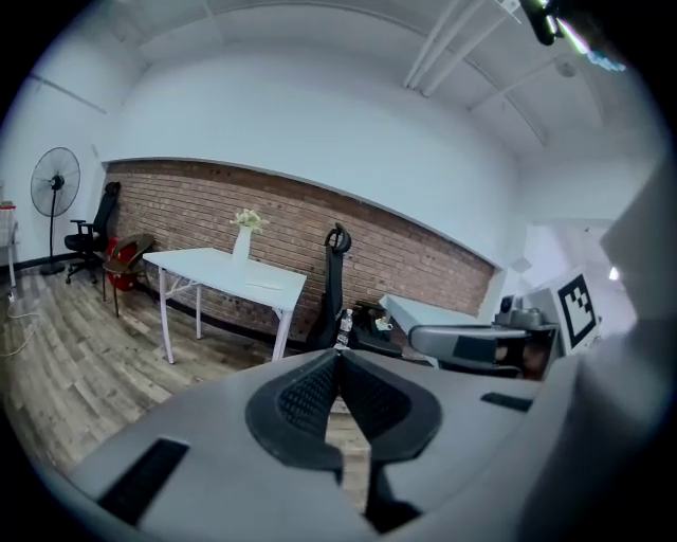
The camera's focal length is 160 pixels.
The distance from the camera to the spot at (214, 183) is 108.5 cm.
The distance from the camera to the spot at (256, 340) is 137.8 cm.
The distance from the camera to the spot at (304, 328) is 140.1 cm.
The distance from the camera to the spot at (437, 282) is 150.3 cm.
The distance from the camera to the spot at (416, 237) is 139.0 cm.
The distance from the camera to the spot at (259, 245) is 122.9 cm.
